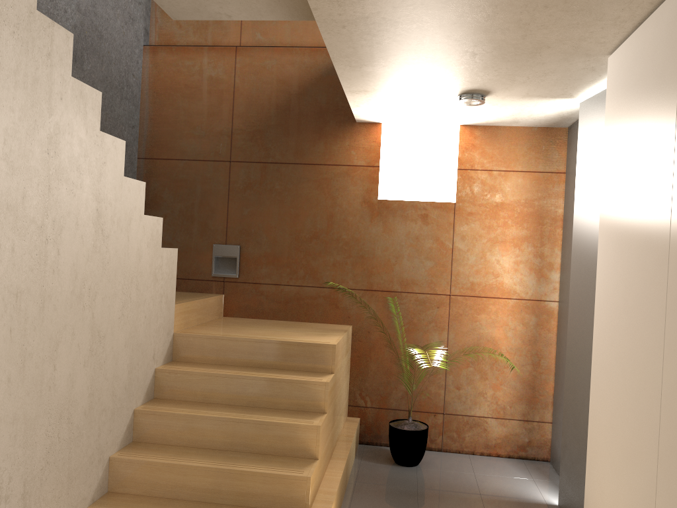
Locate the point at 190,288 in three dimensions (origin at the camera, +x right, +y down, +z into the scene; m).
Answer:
(-1.21, 0.28, 4.78)

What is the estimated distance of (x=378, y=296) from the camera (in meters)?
4.59

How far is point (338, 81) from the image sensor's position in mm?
4635

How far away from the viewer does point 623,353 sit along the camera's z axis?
8.05 feet

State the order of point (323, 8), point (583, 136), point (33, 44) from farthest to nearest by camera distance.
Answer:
point (583, 136)
point (323, 8)
point (33, 44)

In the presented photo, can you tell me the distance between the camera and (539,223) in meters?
4.44

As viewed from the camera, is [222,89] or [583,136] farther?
[222,89]

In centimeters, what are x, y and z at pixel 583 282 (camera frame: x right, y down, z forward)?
(144, 17, 346)

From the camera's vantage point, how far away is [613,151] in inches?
107

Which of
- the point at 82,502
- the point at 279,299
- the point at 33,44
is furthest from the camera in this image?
the point at 279,299

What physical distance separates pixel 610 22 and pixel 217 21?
3352 mm

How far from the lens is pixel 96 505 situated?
284 centimetres

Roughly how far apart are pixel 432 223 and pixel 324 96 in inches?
52.0

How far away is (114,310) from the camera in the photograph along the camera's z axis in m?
2.98

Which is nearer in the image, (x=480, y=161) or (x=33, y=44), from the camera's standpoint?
(x=33, y=44)

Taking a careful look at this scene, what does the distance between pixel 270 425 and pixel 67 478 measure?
1.01 metres

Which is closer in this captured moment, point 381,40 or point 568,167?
point 381,40

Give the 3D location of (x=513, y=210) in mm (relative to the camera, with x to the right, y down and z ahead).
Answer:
(1332, -330, 4466)

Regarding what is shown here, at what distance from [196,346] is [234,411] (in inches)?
23.6

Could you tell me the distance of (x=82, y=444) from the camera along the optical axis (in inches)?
108

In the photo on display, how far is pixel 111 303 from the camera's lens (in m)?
2.95

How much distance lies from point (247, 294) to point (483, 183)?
6.72 feet

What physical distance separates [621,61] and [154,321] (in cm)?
281
